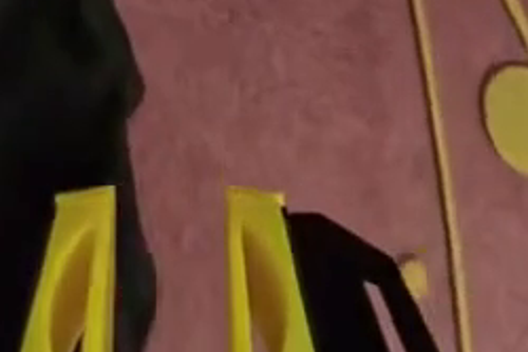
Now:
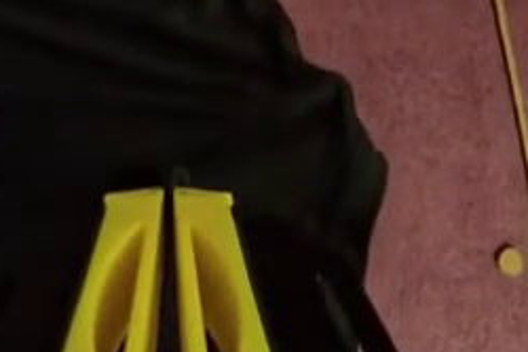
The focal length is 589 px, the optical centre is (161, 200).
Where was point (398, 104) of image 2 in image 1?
[265, 65]
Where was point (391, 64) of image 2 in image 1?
[259, 10]
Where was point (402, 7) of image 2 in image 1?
out of view
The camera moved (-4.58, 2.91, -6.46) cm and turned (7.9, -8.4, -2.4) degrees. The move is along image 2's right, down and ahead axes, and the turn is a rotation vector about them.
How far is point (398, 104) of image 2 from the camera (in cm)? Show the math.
Same point in image 1: (265, 65)
Lens distortion: too large to triangulate
Depth ~ 28.0 cm
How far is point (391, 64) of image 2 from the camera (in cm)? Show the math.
Same point in image 1: (259, 10)
Lens distortion: too large to triangulate
Depth ~ 29.0 cm
